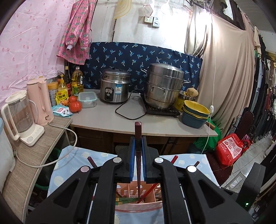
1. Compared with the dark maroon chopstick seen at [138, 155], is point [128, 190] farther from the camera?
yep
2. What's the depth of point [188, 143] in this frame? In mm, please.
about 847 millimeters
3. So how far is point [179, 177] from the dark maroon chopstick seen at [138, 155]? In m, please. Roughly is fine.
about 0.06 meters
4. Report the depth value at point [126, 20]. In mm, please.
about 808 millimeters
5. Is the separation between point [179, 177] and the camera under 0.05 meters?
nope
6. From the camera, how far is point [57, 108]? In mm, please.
about 558 millimeters
